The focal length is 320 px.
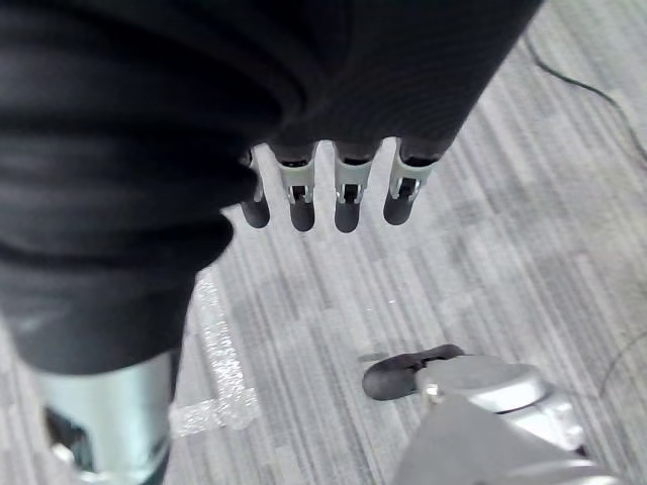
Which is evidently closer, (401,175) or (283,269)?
(401,175)

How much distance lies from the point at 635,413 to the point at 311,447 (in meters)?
0.550

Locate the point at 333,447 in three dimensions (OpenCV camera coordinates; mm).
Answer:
(46, 353, 594)

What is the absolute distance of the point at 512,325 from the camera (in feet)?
1.863

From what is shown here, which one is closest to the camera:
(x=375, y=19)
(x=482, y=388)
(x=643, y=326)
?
(x=375, y=19)

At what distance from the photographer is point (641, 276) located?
535mm

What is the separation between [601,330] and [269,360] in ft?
1.936

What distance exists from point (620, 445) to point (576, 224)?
14.71 inches

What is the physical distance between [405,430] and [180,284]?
0.626 m

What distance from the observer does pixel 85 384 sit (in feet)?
0.213

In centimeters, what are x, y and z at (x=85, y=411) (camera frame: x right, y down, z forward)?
(-4.7, 3.3, 6.8)

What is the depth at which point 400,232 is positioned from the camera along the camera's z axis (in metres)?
0.614

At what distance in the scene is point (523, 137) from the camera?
1.959ft

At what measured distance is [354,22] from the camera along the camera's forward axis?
0.197 ft

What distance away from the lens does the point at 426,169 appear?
13.8cm

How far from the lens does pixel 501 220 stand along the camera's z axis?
23.24 inches

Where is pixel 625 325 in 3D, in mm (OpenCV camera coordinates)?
(534, 116, 533)

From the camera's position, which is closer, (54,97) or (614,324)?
(54,97)

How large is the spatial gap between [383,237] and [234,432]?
489 millimetres

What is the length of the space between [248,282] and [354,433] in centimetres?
35.6

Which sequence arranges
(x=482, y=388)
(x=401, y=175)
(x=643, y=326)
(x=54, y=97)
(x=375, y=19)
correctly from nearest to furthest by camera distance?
(x=54, y=97) → (x=375, y=19) → (x=401, y=175) → (x=482, y=388) → (x=643, y=326)

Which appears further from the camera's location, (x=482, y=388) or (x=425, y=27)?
(x=482, y=388)

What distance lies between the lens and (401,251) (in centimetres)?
60.9
